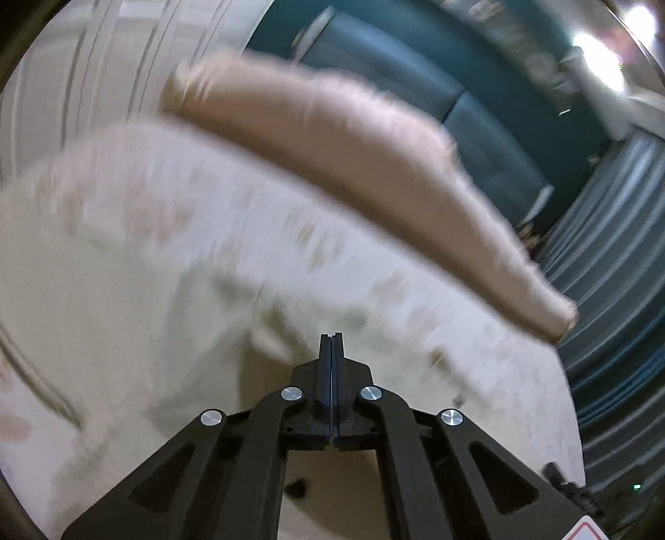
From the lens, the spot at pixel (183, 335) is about 19.4 cm away.
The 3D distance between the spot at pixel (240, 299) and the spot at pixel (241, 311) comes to 1.4 cm.
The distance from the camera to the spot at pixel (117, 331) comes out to 15.6 cm.
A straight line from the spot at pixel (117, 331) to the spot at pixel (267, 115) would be 50.1 cm long.
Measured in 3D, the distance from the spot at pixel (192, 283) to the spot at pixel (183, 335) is 5.9 cm.
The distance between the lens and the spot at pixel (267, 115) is 46.2 cm.
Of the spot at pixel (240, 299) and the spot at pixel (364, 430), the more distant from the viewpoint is the spot at pixel (240, 299).
